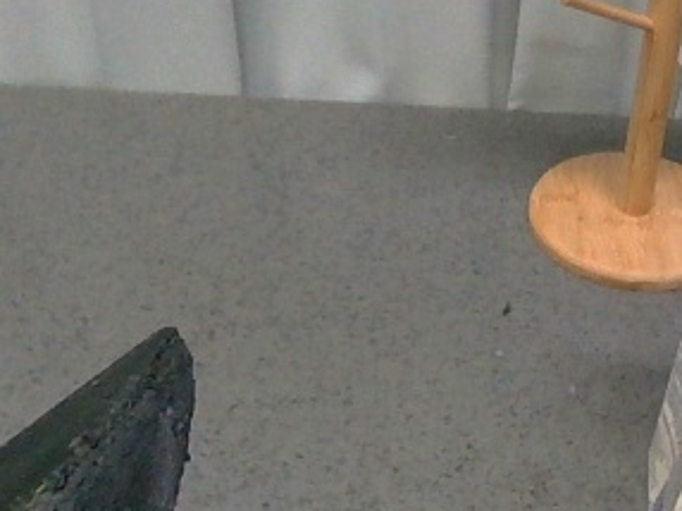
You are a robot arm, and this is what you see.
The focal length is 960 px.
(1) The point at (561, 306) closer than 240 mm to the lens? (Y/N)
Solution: N
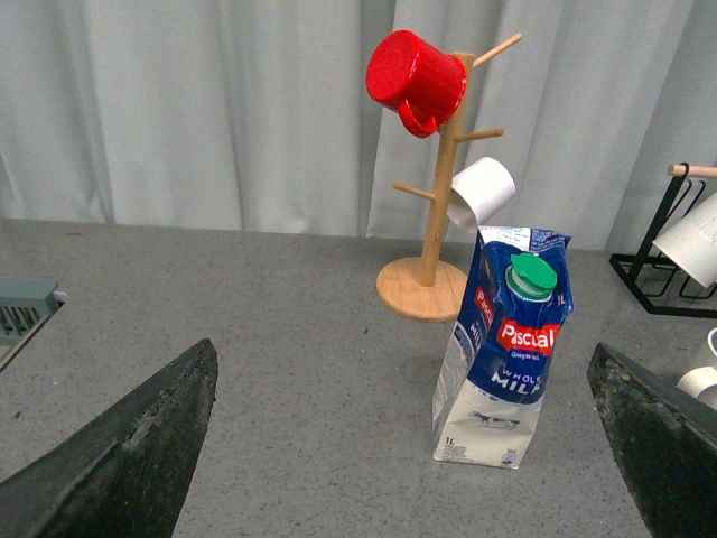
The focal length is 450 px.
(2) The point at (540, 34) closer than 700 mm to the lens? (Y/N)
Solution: Y
